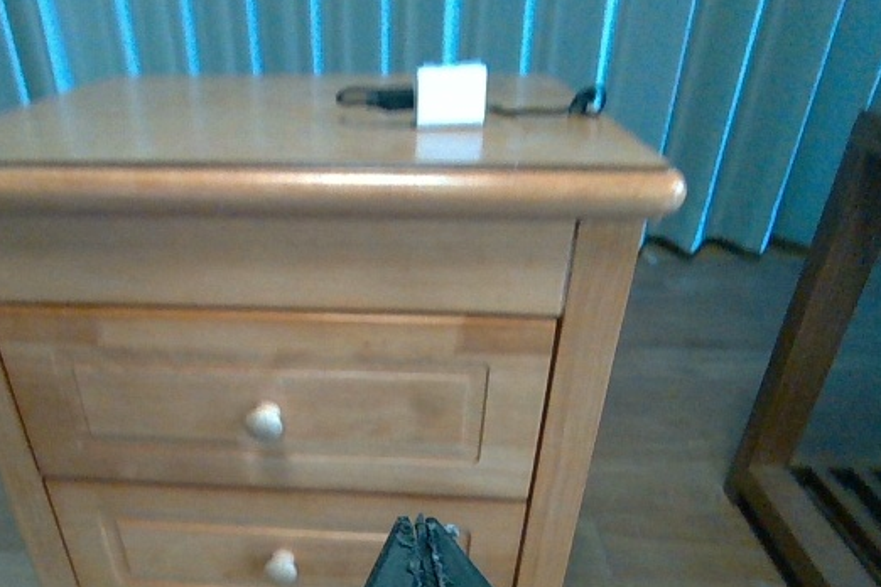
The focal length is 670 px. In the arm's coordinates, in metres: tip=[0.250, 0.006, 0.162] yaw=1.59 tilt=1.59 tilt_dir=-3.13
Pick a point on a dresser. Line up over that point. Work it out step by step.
Dresser: pixel (269, 307)
Where the gripper would land: below the picture
Offset right in the picture ≈ -0.058 m
Offset up in the picture ≈ 0.316 m
Picture right, in the arm's axes = (cos(yaw), sin(yaw)) = (cos(1.59), sin(1.59)) = (-0.019, 1.000)
Picture up, in the arm's axes = (-sin(yaw), cos(yaw)) = (-1.000, -0.019)
Move = offset right * picture right + offset up * picture up = -0.058 * (-0.019, 1.000) + 0.316 * (-1.000, -0.019) = (-0.315, -0.064) m
Goal = tip + move = (0.250, 0.006) + (-0.315, -0.064) = (-0.065, -0.058) m
Length of the move = sqrt((-0.315)^2 + (-0.064)^2) = 0.321 m
Lined up already (within 0.02 m)? 0.321 >= 0.02, so no
